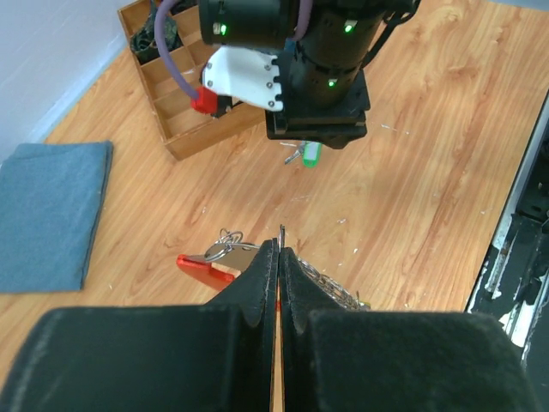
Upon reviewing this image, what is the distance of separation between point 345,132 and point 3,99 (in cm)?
56.3

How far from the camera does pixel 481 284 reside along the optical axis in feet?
1.254

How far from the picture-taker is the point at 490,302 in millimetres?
373

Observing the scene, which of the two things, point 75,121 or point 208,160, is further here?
point 75,121

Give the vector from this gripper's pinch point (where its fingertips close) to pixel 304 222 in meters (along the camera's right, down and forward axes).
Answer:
(0.033, 0.000, 0.298)

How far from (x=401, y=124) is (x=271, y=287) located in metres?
0.448

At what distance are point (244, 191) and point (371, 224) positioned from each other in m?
0.182

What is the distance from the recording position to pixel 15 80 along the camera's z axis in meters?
0.540

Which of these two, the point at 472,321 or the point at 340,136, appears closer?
the point at 472,321

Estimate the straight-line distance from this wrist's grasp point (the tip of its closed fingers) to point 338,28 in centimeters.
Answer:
16.0

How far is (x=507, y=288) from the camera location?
0.376 meters

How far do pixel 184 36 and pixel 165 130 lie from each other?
211 millimetres

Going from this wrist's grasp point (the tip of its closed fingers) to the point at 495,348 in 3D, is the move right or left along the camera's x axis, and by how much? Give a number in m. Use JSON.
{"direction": "right", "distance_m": 0.022}

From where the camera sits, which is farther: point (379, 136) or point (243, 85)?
point (379, 136)

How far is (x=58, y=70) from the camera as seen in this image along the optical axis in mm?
589

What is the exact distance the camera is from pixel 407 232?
42.0 centimetres

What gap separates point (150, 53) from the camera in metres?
0.546

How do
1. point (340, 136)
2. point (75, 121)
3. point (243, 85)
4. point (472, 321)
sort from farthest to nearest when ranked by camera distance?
point (75, 121) > point (340, 136) > point (243, 85) > point (472, 321)

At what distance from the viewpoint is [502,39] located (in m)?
0.509

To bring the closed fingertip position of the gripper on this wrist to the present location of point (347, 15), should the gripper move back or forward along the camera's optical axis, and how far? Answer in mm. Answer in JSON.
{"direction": "forward", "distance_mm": 62}

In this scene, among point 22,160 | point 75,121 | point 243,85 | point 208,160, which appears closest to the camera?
point 243,85

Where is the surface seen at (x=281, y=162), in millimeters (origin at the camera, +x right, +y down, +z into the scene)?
(3, -67, 489)

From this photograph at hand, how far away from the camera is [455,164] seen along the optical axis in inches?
17.45

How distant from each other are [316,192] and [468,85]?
0.915 feet

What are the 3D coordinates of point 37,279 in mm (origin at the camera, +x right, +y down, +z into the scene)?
(-339, 98, 463)

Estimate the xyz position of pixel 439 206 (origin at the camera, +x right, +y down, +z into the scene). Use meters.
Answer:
(0.204, -0.003, 0.425)

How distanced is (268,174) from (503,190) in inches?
12.09
